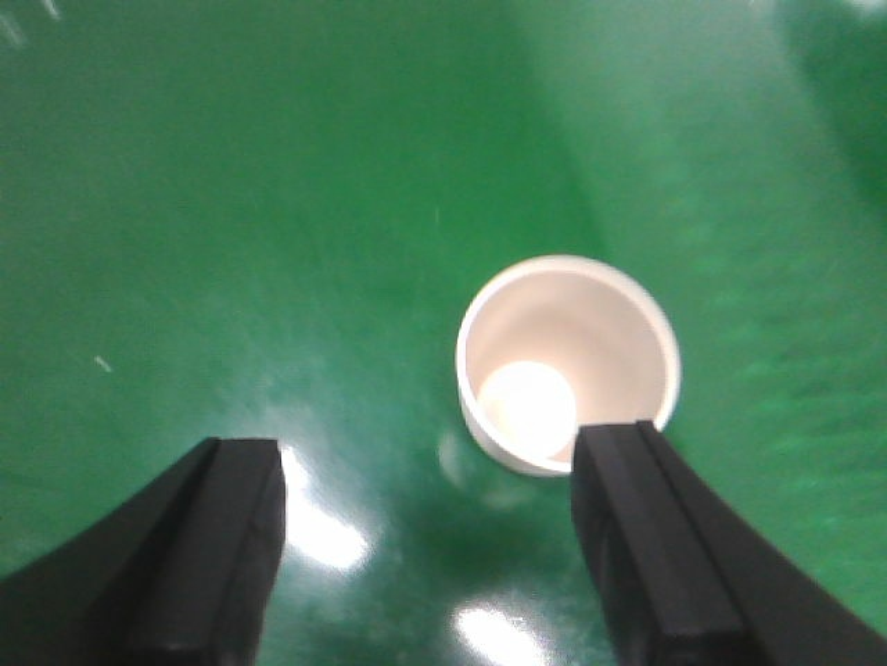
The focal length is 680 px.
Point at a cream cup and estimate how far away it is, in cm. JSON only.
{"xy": [568, 361], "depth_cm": 33.1}
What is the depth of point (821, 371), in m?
0.35
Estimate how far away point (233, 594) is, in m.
0.08
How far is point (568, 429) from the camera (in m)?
0.34
